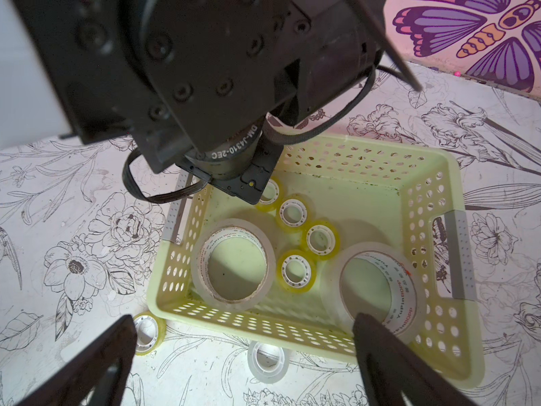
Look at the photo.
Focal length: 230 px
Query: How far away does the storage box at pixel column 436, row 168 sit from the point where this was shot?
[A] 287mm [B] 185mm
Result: A
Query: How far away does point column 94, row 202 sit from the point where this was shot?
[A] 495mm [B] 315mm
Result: B
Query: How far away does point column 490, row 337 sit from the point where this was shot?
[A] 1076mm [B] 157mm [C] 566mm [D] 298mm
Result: D
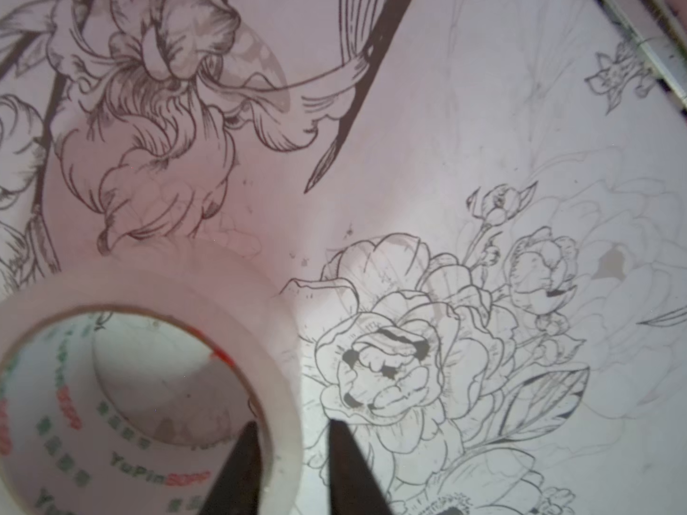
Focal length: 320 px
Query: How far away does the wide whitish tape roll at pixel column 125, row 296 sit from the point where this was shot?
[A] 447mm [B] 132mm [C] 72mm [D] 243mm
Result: C
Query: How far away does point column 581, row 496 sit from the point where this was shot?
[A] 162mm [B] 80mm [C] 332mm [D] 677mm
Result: A
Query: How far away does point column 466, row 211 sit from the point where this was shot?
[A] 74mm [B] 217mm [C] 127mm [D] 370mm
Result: C
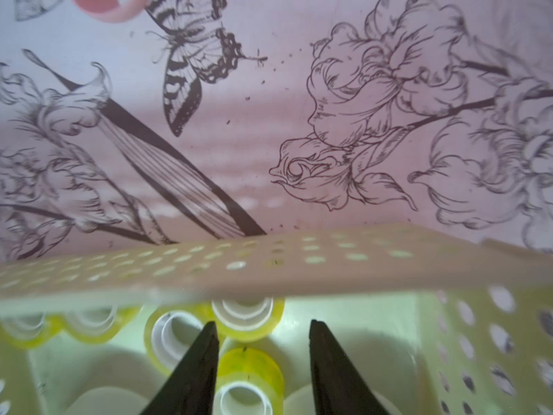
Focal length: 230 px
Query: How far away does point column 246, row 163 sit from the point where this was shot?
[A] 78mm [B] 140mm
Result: B
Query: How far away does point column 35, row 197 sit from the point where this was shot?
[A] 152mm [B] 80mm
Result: A
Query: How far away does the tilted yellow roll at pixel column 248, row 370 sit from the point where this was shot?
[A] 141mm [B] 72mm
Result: A
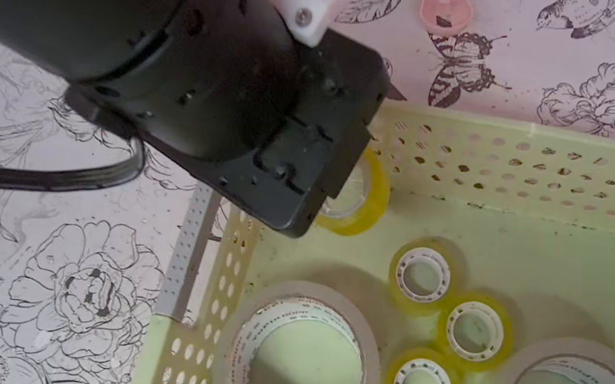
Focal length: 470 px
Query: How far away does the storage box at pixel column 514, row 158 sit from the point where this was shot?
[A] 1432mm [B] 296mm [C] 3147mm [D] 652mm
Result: B
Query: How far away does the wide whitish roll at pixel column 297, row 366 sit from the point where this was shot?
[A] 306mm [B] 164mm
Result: A
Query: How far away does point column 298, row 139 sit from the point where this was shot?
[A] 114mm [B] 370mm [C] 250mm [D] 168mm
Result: D
